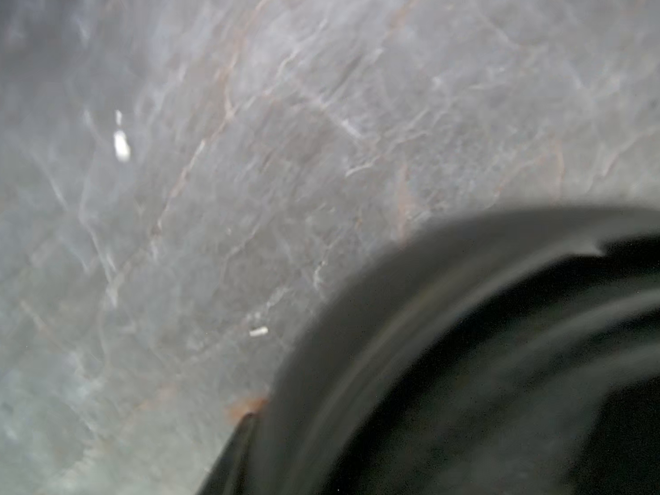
Measured from the camera, the surface at (233, 119) is 8.7cm away.
The surface at (307, 16) lies at roughly 8.7cm from the camera.
Looking through the camera, the surface at (338, 146) is about 9.2cm away.
In camera coordinates, the surface at (258, 319) has a depth of 9.2cm.
